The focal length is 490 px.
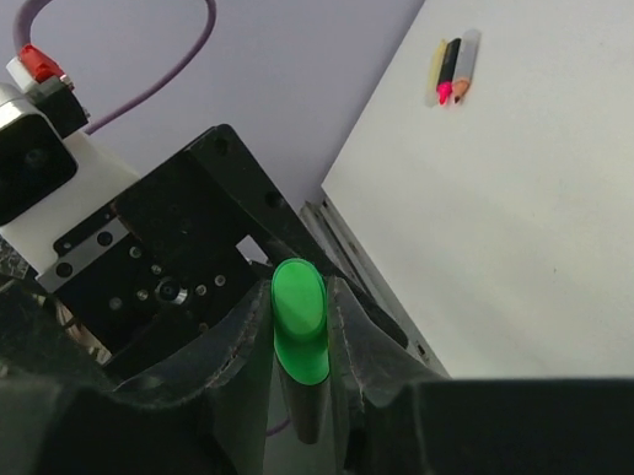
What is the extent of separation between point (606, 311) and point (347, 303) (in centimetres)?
29.6

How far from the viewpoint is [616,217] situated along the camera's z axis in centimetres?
35.3

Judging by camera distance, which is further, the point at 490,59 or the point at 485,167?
the point at 490,59

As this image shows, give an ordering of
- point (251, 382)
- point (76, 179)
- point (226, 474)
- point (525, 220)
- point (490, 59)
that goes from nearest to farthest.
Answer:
point (226, 474)
point (251, 382)
point (76, 179)
point (525, 220)
point (490, 59)

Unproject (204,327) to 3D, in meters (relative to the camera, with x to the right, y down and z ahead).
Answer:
(-0.050, 0.040, 0.219)

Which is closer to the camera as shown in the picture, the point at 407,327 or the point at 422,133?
the point at 407,327

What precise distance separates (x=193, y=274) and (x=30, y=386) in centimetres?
18.4

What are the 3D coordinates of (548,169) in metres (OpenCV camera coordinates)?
(0.203, -0.059, 0.422)

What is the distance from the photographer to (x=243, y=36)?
715mm

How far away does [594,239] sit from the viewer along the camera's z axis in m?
0.362

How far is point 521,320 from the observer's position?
15.52 inches

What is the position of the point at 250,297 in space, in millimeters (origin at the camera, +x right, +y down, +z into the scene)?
(-17, 15, 124)

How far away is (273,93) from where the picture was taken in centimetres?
76.7

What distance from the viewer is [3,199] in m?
0.189

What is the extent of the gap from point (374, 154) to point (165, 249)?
54.2 centimetres

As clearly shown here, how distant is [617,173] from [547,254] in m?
0.080

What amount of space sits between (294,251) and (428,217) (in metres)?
0.381

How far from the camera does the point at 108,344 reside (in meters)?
0.210

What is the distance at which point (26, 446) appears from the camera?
0.032m

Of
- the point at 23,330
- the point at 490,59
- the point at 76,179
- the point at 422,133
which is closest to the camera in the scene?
the point at 23,330

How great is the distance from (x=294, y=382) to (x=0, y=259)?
184 millimetres

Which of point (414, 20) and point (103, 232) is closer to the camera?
point (103, 232)

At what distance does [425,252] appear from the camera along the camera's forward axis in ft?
1.747
